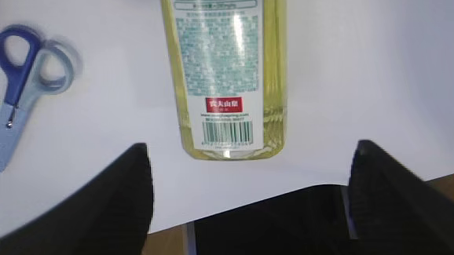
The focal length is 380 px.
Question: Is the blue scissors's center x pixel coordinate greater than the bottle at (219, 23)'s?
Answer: No

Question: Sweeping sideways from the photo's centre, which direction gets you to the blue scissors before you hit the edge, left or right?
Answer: Left

